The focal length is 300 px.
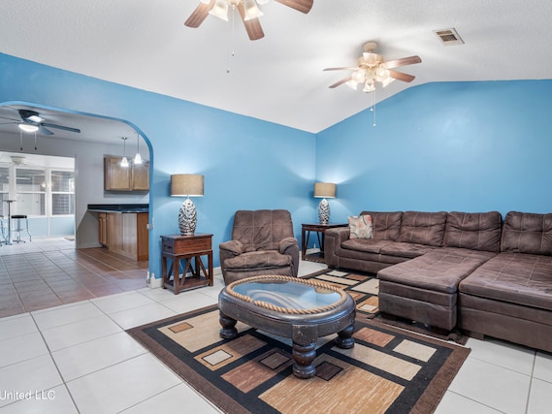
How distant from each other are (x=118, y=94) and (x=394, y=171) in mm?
4195

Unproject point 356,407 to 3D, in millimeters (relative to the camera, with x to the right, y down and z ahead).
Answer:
(441, 1099, 1630)

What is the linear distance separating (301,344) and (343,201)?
4.12m

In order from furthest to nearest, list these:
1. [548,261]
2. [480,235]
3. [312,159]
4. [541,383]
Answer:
1. [312,159]
2. [480,235]
3. [548,261]
4. [541,383]

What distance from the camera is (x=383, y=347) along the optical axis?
230 cm

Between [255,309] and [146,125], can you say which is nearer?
[255,309]

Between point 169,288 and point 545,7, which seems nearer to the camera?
point 545,7

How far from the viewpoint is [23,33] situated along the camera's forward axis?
104 inches

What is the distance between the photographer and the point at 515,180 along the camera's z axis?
394 cm

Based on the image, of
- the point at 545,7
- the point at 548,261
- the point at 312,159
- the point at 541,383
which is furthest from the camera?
the point at 312,159

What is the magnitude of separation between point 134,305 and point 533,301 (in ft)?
11.8

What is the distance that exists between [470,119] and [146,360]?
4.90 metres

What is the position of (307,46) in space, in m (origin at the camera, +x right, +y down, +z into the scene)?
(0.34, -1.77, 3.28)

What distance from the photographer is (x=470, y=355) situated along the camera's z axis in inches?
86.3

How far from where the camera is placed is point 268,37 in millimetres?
3061

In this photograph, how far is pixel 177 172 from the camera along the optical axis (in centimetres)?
404

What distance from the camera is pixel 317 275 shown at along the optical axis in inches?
173

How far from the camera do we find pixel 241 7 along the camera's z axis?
2165mm

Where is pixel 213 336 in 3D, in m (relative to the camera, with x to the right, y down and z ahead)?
(-0.51, 1.07, 2.47)

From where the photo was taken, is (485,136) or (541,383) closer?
(541,383)

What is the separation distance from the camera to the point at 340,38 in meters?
3.14

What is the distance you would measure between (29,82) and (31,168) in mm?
7304

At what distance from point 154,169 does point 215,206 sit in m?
1.03
